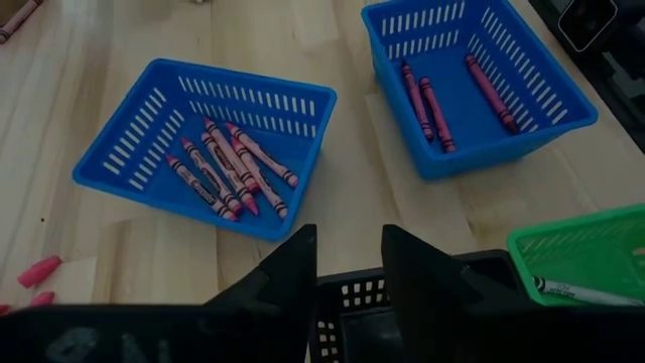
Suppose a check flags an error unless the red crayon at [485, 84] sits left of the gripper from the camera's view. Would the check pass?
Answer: no
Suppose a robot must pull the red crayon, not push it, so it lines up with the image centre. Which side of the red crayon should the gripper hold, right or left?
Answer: left
